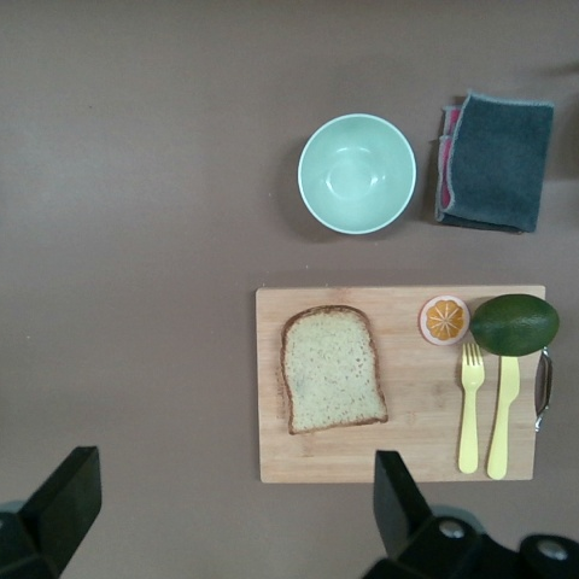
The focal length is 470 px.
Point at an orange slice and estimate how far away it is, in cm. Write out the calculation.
Pixel: (444, 316)
Edge pixels: (444, 296), (444, 344)
Size in pixels = 344 - 296 = 48 px
Real size ≈ 5.6 cm
Depth = focal length × real size / size in pixels = 470 × 5.6 / 48 = 54.8 cm
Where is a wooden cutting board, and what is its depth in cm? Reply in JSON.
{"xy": [420, 370], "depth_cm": 54.3}
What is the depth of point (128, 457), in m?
0.582
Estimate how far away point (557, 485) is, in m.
0.570
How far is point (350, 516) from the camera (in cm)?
58.4
